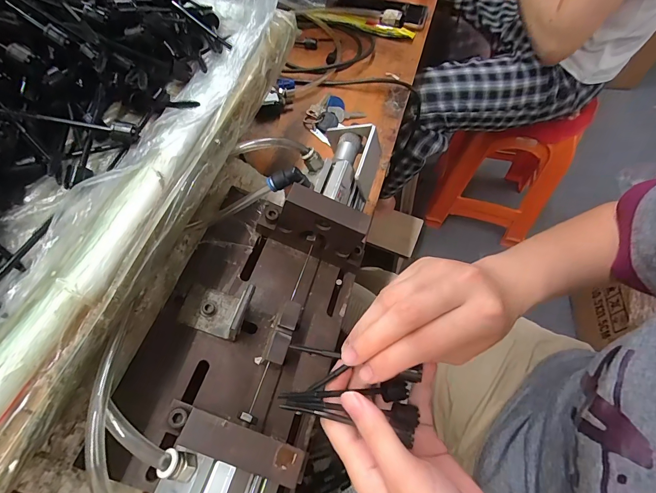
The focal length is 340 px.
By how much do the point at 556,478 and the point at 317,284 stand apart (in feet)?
0.819

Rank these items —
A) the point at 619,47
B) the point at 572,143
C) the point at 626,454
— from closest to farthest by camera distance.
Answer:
1. the point at 626,454
2. the point at 619,47
3. the point at 572,143

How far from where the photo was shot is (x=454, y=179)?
3.550ft

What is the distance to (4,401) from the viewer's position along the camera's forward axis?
6.08 inches

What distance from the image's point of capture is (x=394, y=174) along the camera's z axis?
2.648ft

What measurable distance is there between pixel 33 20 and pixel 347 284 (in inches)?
12.46

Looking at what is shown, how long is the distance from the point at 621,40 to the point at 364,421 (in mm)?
891

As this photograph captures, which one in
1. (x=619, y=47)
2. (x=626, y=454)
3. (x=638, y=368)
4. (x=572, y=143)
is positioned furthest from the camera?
(x=572, y=143)

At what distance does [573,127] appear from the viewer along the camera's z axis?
2.832 ft

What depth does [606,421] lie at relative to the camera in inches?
8.84

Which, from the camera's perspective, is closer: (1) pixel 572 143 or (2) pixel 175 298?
(2) pixel 175 298

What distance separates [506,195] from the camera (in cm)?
146.1

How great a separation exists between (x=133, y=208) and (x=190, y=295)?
0.305 feet

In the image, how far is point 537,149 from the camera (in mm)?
924

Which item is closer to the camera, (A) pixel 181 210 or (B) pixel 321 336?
(A) pixel 181 210

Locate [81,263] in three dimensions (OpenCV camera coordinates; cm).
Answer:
(-13.7, 0.9, 18.4)

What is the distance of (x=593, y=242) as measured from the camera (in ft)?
1.019

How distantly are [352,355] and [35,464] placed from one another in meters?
0.221

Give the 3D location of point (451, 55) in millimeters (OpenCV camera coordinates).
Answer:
(360, -562, 1028)

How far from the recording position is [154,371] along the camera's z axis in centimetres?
24.9

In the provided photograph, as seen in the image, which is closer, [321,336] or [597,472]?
[597,472]

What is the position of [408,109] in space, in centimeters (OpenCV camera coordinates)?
(15.1, -26.0, 65.8)

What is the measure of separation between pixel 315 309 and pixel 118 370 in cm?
16.3
